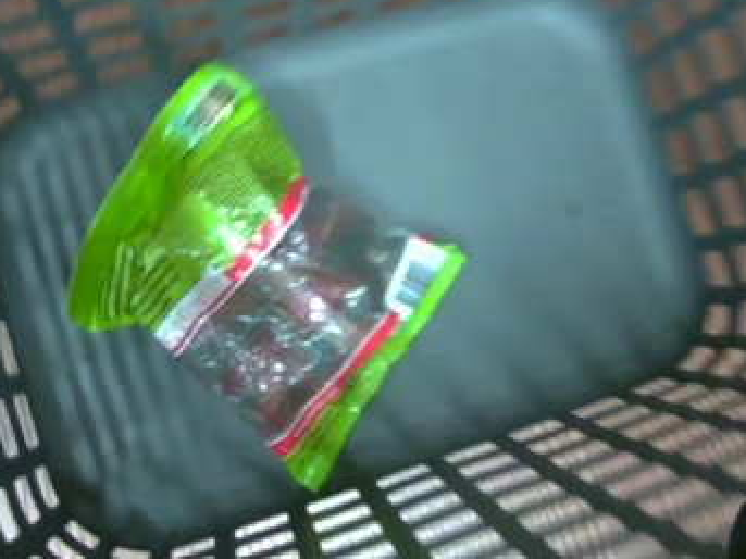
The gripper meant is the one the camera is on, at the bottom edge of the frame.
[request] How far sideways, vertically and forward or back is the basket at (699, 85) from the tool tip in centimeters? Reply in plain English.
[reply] That's 18 centimetres to the right, 1 centimetre up and 29 centimetres forward.
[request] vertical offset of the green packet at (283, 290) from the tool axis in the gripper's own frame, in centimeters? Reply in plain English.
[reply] The up/down offset of the green packet at (283, 290) from the tool axis, in the gripper's own frame, is 7 centimetres down.
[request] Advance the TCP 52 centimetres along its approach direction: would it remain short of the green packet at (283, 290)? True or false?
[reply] False
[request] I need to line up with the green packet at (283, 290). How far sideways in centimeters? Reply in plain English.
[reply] About 3 centimetres to the left.
